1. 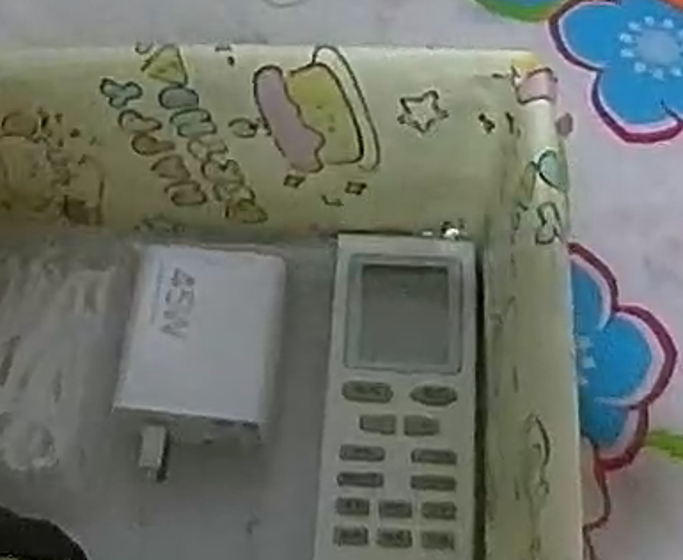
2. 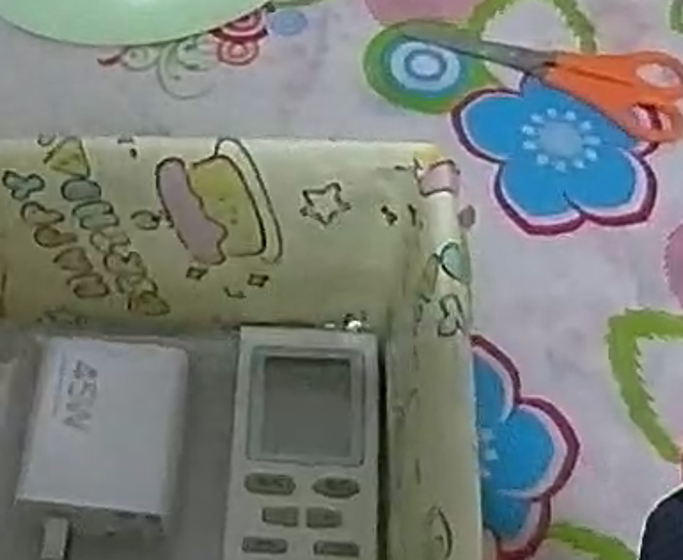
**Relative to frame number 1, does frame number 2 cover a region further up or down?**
up

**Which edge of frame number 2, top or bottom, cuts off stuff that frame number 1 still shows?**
bottom

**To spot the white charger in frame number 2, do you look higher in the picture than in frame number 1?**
no

